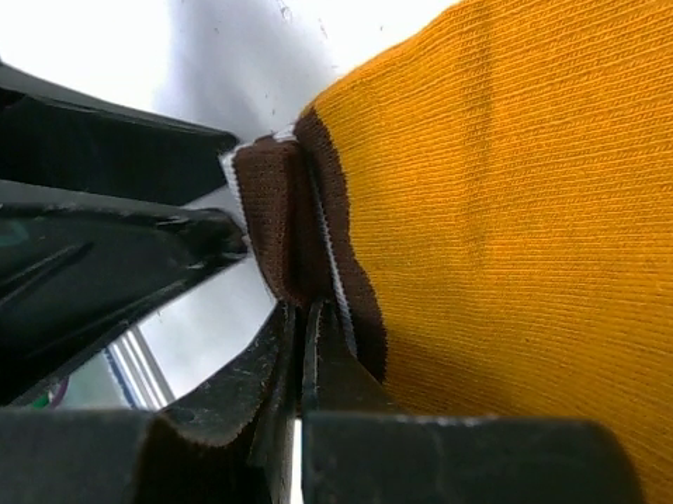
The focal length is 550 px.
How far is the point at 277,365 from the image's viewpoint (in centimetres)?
9.8

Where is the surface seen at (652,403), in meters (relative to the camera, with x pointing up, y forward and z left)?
(-0.023, 0.085, -0.048)

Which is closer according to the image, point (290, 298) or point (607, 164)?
point (607, 164)

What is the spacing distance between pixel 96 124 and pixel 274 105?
0.163 feet

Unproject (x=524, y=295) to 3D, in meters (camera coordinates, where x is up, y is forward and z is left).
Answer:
(-0.008, 0.097, -0.033)

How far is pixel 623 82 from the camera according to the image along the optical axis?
0.078 meters

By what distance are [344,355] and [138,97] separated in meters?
0.169

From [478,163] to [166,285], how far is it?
0.256 feet

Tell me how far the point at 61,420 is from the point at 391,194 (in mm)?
90

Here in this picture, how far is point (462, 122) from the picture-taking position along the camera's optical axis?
99mm

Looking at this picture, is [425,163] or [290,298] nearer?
[425,163]

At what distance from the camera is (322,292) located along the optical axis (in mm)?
141

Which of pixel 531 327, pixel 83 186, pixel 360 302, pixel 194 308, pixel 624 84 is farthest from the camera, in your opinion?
pixel 194 308

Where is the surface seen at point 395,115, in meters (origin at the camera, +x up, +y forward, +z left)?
(0.027, 0.111, -0.012)

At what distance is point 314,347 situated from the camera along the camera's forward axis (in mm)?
107

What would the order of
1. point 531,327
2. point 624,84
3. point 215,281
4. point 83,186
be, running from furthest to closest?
point 215,281, point 83,186, point 531,327, point 624,84

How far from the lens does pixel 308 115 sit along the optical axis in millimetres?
130

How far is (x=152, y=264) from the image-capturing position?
0.128m

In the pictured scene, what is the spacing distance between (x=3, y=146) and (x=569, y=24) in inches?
5.77

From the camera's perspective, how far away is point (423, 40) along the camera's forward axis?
10.1 centimetres

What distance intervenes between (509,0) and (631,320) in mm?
54

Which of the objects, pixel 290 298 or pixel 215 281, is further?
pixel 215 281

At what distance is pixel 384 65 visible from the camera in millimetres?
110
